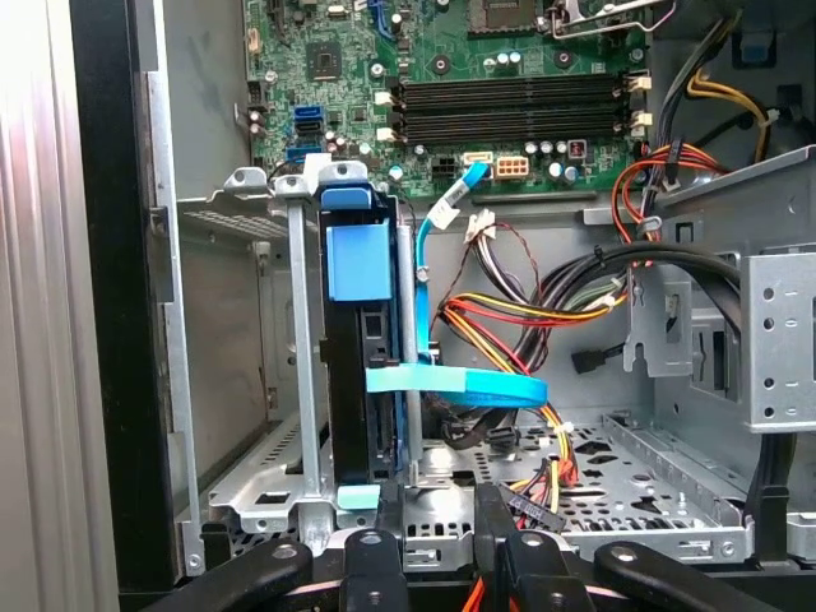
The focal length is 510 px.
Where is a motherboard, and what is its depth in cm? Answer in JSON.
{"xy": [421, 89], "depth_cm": 30.2}
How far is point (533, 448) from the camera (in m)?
0.29
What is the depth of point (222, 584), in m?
0.09
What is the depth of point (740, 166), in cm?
31.3
